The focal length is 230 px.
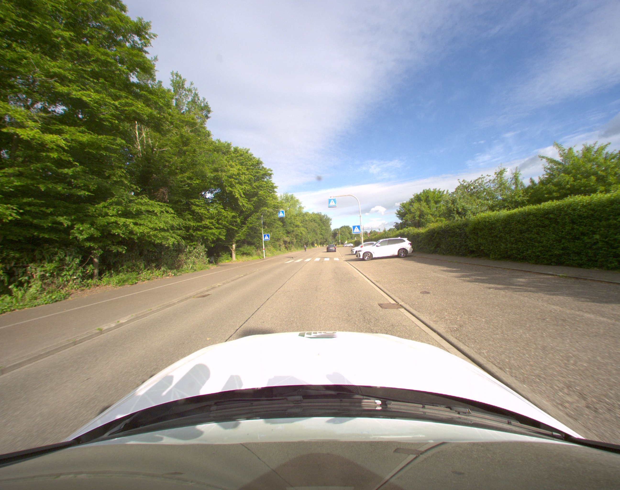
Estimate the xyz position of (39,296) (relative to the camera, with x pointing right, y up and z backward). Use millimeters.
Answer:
(-9244, -1741, -7809)

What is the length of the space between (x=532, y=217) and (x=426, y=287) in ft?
19.2

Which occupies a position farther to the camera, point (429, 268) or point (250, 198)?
point (250, 198)

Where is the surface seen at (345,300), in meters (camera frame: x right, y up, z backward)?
(0.86, -1.56, -6.44)

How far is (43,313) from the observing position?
6.76m

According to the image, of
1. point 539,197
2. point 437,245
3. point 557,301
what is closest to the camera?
point 557,301

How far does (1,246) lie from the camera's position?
8279 mm

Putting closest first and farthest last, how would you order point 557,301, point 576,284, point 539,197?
1. point 557,301
2. point 576,284
3. point 539,197

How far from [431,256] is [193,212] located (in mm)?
18833

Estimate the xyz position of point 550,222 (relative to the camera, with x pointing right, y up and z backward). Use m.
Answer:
(8.87, 0.76, -8.70)

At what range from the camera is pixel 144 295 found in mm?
8984

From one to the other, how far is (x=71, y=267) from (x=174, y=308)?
5.52 m

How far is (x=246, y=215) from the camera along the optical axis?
1036 inches

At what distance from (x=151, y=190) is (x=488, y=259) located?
1952 cm

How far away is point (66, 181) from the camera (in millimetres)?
9046

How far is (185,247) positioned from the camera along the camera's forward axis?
18.0m

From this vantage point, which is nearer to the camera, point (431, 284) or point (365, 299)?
point (365, 299)

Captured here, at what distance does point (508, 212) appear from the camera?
434 inches

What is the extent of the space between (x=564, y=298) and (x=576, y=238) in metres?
4.61

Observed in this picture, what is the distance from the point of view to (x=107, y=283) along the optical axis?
1039 cm

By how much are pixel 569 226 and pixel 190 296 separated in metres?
13.6

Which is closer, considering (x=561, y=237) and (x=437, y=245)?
(x=561, y=237)

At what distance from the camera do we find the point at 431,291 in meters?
6.95
